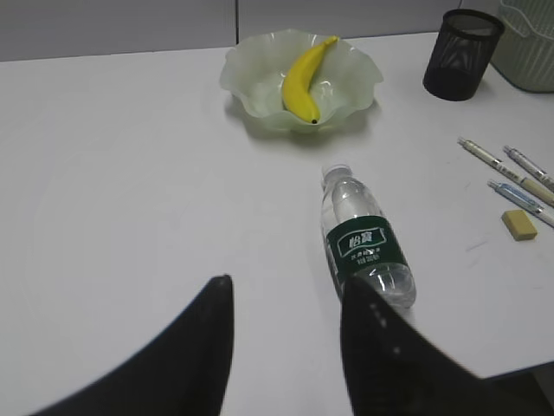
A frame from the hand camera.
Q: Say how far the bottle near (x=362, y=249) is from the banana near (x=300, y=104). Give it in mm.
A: About 219 millimeters.
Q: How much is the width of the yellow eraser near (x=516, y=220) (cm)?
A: About 2.5 centimeters.
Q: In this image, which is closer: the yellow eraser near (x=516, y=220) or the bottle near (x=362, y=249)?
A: The bottle.
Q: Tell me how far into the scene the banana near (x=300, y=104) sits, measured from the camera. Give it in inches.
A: About 20.5 inches.
